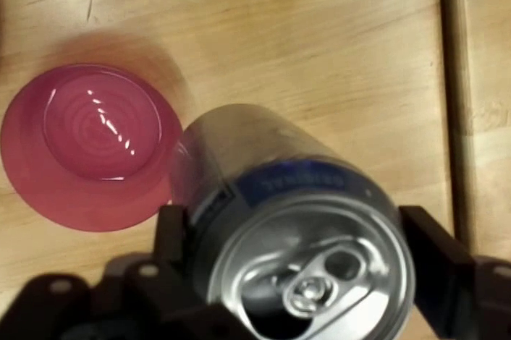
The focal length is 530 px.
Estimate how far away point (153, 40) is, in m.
0.352
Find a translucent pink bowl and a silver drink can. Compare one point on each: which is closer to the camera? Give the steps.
Translucent pink bowl: at (72, 195), depth: about 38.1 cm
Silver drink can: at (310, 277), depth: about 13.9 cm
Compare the depths: 13.9 < 38.1
Closer to the camera: silver drink can
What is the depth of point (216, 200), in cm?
14.7
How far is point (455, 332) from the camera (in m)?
0.132
